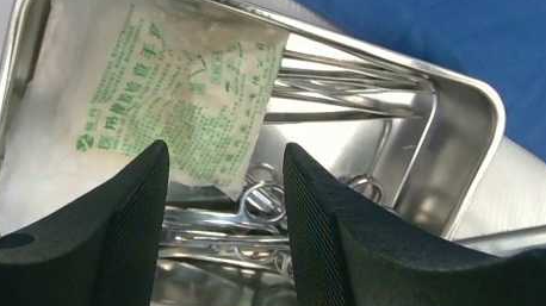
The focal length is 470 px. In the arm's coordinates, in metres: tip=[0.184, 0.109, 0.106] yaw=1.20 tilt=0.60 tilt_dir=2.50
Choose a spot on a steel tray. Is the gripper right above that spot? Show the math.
Steel tray: at (483, 112)
Spot straight below the gripper: (202, 101)
Offset right in the picture ≈ 0.148 m
Offset up in the picture ≈ -0.016 m
Picture right, in the arm's axes = (cos(yaw), sin(yaw)) = (cos(1.20), sin(1.20)) = (0.362, 0.932)
Picture up, in the arm's axes = (-sin(yaw), cos(yaw)) = (-0.932, 0.362)
Move = offset right * picture right + offset up * picture up = 0.148 * (0.362, 0.932) + (-0.016) * (-0.932, 0.362) = (0.068, 0.132) m
Goal = tip + move = (0.184, 0.109) + (0.068, 0.132) = (0.252, 0.241) m
Distance to move = sqrt(0.068^2 + 0.132^2) = 0.148 m
Lined up (within 0.02 m)? 0.148 >= 0.02, so no
